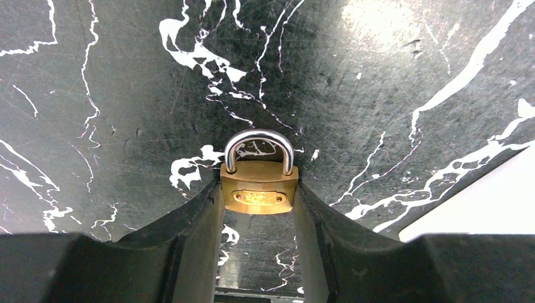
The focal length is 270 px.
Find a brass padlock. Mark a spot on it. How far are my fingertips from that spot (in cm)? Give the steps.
Where the fingertips would meet: pixel (258, 186), depth ≈ 14.9 cm
Brass padlock: pixel (258, 182), depth ≈ 12.9 cm
Forward = object depth - fingertip depth = 12.9 - 14.9 = -2.0 cm
Right of the fingertips ≈ 0.1 cm
Down from the fingertips ≈ -0.4 cm
Total distance = sqrt(forward^2 + right^2 + down^2) = sqrt((-2.0)^2 + 0.1^2 + (-0.4)^2) = 2.0 cm
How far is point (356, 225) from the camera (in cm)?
8.7
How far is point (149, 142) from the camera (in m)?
0.125
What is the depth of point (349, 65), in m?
0.094
